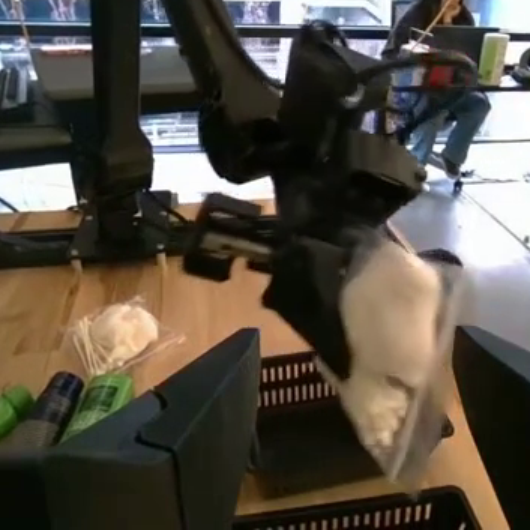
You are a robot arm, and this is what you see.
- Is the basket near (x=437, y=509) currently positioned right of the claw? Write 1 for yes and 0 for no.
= 1
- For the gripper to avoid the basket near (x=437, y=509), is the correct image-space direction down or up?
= up
